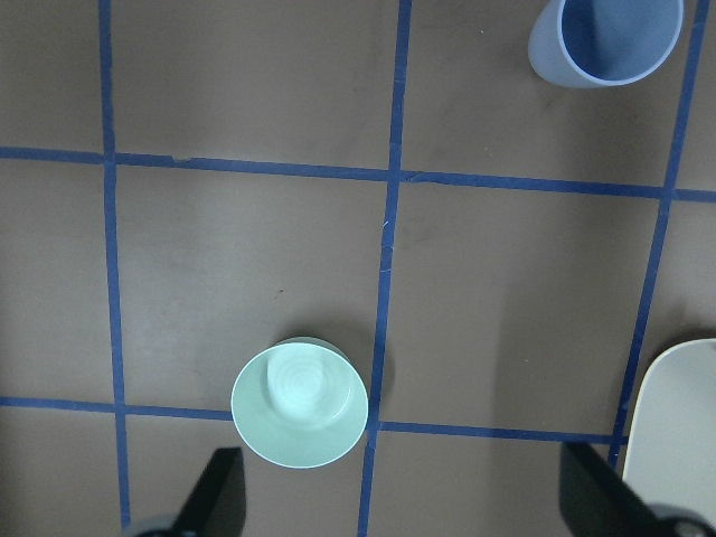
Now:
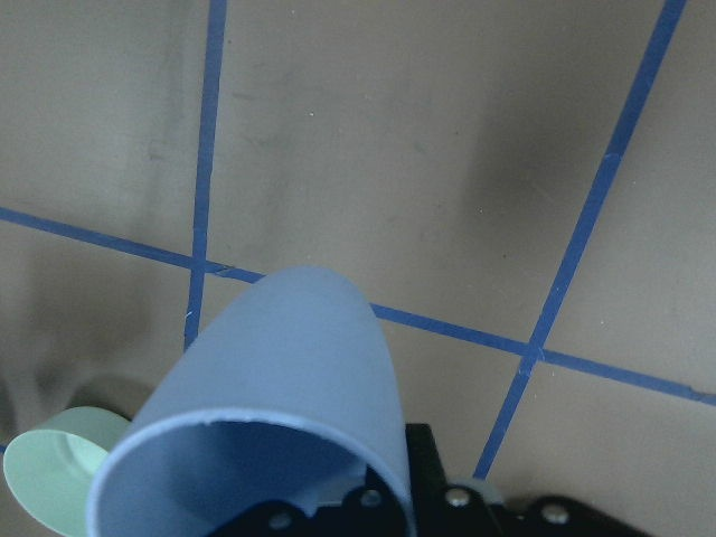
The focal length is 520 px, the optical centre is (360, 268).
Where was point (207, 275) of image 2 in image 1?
[401, 184]
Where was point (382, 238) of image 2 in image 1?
[542, 121]
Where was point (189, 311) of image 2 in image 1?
[386, 221]
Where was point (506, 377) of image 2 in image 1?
[651, 221]
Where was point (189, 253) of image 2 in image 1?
[386, 166]
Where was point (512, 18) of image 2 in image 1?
out of view
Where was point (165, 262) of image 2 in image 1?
[364, 180]
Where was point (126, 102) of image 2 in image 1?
[335, 48]
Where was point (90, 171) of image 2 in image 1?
[302, 112]
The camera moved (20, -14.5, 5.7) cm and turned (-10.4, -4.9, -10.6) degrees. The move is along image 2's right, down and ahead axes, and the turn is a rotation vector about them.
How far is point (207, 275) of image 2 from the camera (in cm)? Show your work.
In image 1: (401, 184)
Lens distortion: small
With the camera's turn undone = (401, 184) rotated by (10.4, 4.9, 10.6) degrees = (474, 96)
Shift in x = 474 − 207 = 267 px
Pixels from centre = 474 − 360 = 114 px
Depth = (focal length × move right − pixels from centre × move ahead) ÷ shift = (520 × 20 − 114 × 5.7) ÷ 267 = (10400 − 649.8) ÷ 267 = 9750.2 ÷ 267 = 36.5 cm
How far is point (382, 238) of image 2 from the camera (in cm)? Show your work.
In image 1: (542, 121)
Lens distortion: small
With the camera's turn undone = (542, 121) rotated by (10.4, 4.9, 10.6) degrees = (644, 50)
Shift in x = 644 − 382 = 262 px
Pixels from centre = 644 − 360 = 284 px
Depth = (focal length × move right − pixels from centre × move ahead) ÷ shift = (520 × 20 − 284 × 5.7) ÷ 262 = (10400 − 1618.8) ÷ 262 = 8781.2 ÷ 262 = 33.5 cm
